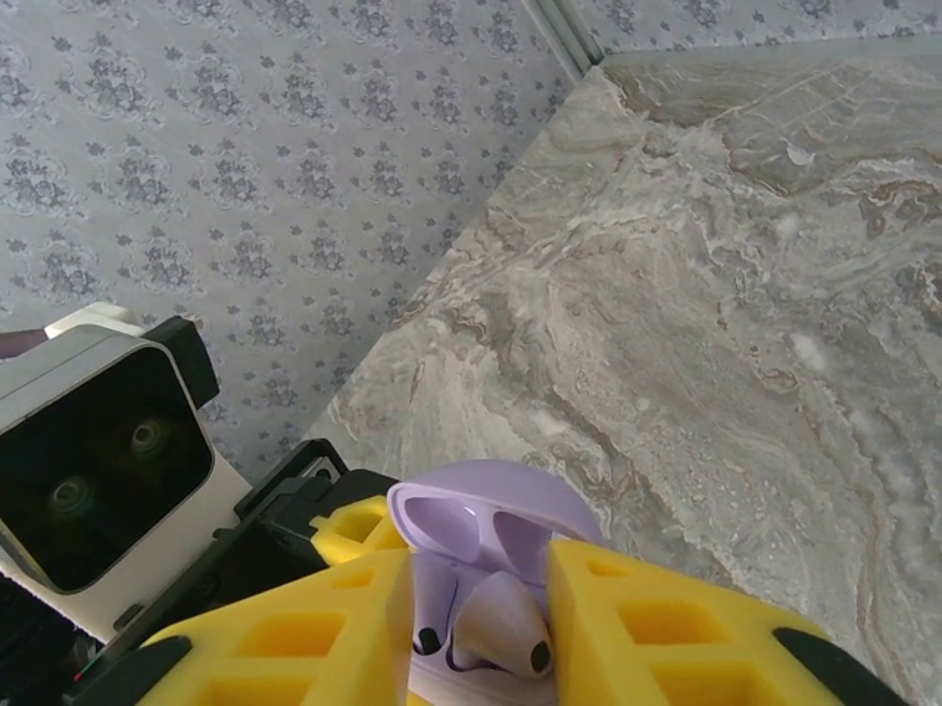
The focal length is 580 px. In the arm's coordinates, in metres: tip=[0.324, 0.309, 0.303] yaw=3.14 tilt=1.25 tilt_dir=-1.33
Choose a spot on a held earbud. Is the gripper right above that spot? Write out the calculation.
Held earbud: pixel (493, 618)
Spot straight below the gripper: (481, 572)
Error right in the image ≈ 0.002 m
Error up in the image ≈ -0.008 m
Image right, in the arm's axes = (cos(yaw), sin(yaw)) = (cos(3.14), sin(3.14)) = (-1.000, 0.002)
Image up, in the arm's axes = (-sin(yaw), cos(yaw)) = (-0.002, -1.000)
Move = error right × image right + error up × image up = 0.002 × (-1.000, 0.002) + (-0.008) × (-0.002, -1.000) = (-0.002, 0.008) m
Target = tip + move = (0.324, 0.309) + (-0.002, 0.008) = (0.322, 0.317) m
Distance to move = √((-0.002)² + 0.008²) = 0.008 m
Lined up (within 0.02 m)? 0.008 < 0.02, so yes
